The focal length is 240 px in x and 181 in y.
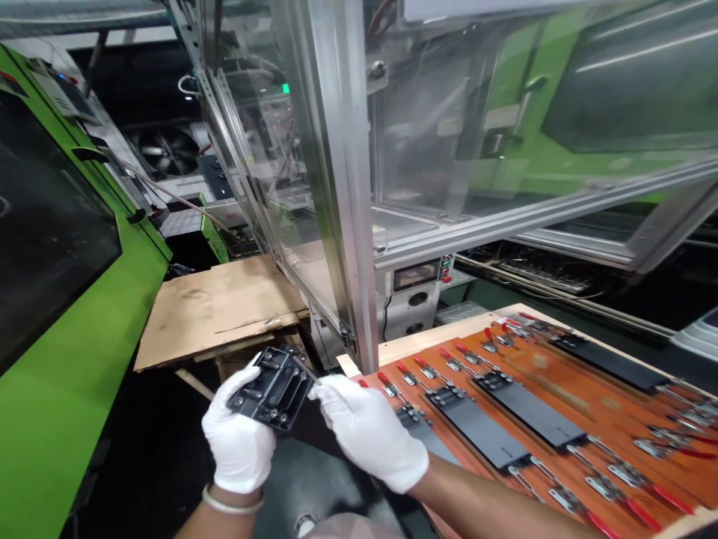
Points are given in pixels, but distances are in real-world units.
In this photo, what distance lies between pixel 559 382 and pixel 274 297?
866 mm

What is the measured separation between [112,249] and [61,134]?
548 mm

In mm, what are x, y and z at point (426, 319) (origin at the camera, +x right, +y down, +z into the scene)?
(345, 369, 1442)

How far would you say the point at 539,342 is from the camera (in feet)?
3.138

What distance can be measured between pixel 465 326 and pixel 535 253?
4.245 feet

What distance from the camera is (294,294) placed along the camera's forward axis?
0.738m

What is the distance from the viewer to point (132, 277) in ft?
2.125

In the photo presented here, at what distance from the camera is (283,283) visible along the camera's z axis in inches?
31.39

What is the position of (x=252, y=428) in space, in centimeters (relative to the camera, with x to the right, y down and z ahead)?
(-10.2, 20.3, 20.7)

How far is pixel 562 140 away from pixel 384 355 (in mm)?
1470

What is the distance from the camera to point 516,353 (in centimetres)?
90.7

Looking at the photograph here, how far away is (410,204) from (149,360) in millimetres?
1292

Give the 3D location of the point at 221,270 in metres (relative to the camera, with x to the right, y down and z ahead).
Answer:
(-0.586, 0.004, 0.900)

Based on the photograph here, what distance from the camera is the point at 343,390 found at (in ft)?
0.831

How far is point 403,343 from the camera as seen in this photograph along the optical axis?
3.051 feet

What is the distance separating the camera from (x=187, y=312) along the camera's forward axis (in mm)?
663

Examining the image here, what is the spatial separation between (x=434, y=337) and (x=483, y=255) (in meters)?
1.498

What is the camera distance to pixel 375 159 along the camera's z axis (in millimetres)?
1158
